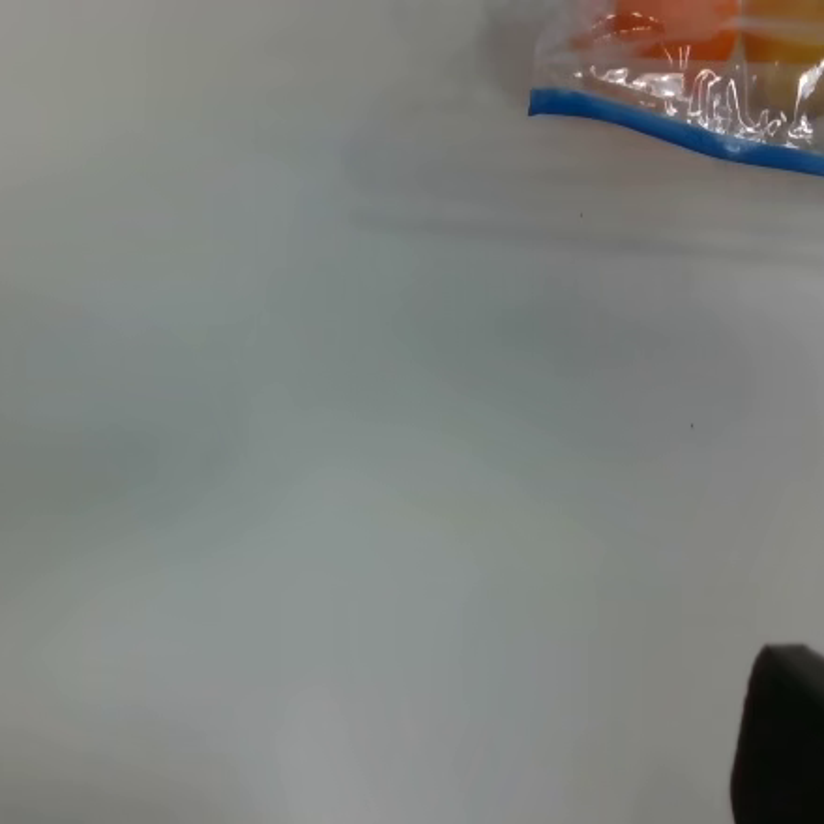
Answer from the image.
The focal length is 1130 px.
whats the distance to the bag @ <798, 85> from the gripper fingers ~0.441 metres
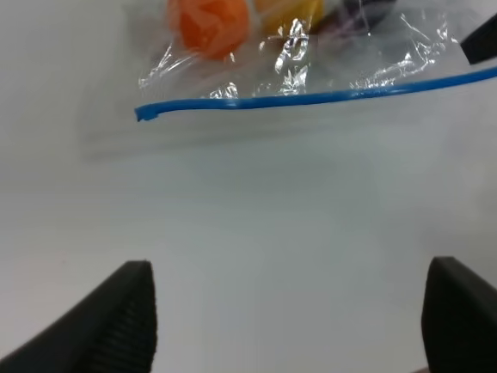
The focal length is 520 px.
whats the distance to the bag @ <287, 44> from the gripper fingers ~0.393 metres
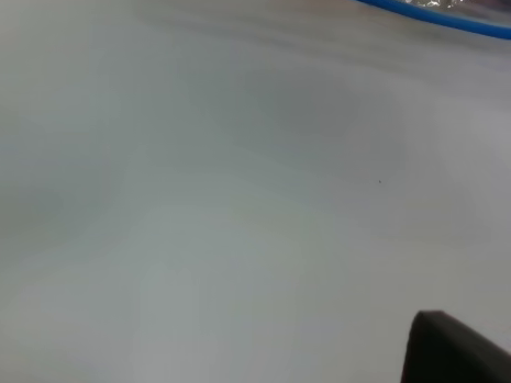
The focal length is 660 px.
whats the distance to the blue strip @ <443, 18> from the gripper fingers ~0.438 metres
